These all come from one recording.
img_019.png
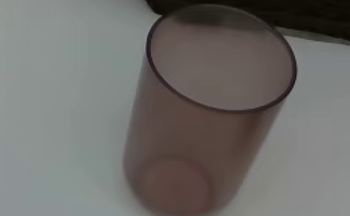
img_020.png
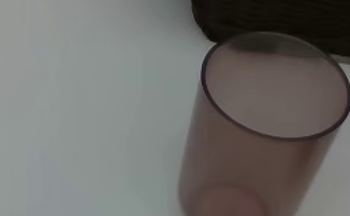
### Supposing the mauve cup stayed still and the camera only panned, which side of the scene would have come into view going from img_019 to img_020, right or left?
left

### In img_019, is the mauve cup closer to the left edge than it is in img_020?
yes

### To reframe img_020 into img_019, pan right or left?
right

